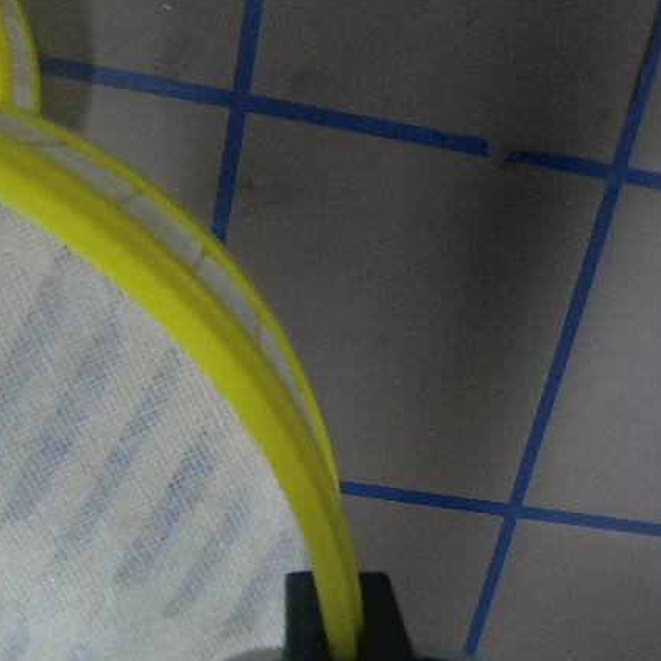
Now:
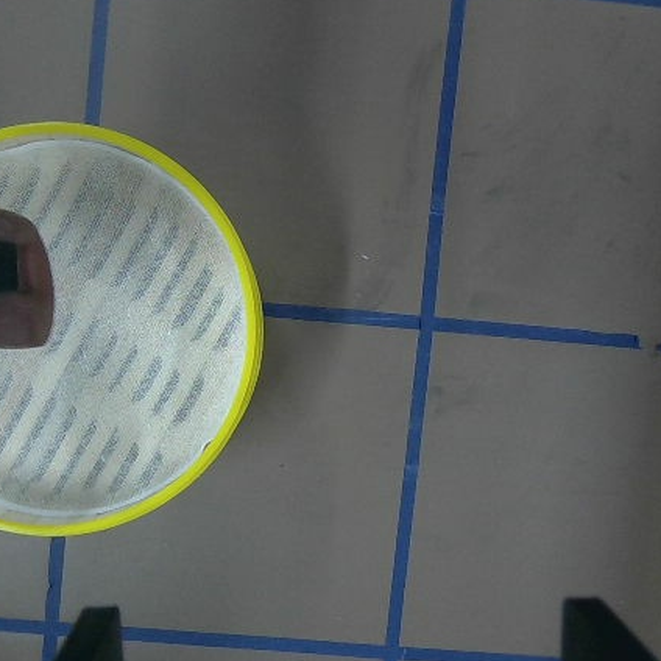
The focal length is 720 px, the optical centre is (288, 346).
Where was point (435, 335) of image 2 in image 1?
[249, 118]
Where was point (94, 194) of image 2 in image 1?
out of view
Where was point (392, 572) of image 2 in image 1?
hidden
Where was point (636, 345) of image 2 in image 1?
[484, 152]
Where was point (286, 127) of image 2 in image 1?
out of view
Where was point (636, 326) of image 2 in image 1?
[487, 129]
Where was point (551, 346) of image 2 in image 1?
[384, 144]
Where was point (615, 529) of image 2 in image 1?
[433, 358]
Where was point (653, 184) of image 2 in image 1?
out of view
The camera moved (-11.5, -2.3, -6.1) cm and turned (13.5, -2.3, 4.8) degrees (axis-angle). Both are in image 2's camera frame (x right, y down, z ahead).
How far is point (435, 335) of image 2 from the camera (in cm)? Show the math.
Same point in image 1: (249, 118)
Lens distortion: small
Without the rotation = (249, 118) rotated by (-13.5, 2.3, -4.8) degrees = (268, 297)
Disparity in x = 268 - 435 = -167 px
Pixels from centre = 268 - 288 = -20 px
Depth = (focal length * move right - pixels from centre * move ahead) / disparity = (720 * (-11.5) - (-20) * (-6.1)) / (-167) = (-8280 - 122) / (-167) = -8402 / (-167) = 50.3 cm
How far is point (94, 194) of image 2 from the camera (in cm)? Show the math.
Same point in image 1: out of view, so can't triangulate
Depth by eye: about 40.0 cm
